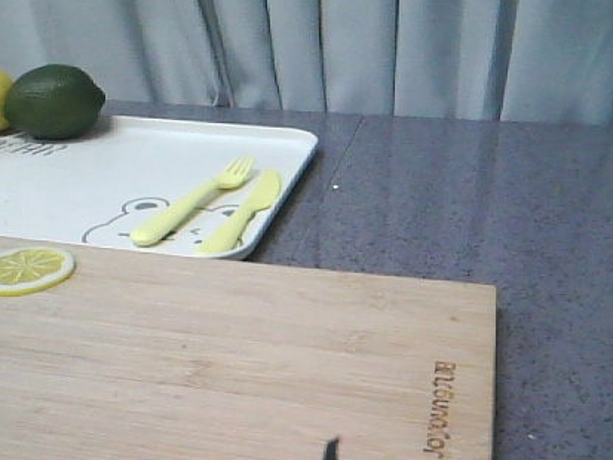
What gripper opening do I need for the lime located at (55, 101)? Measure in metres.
about 0.087m
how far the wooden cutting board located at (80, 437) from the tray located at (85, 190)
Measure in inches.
about 12.6in
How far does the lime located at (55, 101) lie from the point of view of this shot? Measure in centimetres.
about 65.7cm
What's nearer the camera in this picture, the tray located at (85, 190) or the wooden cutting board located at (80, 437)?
the wooden cutting board
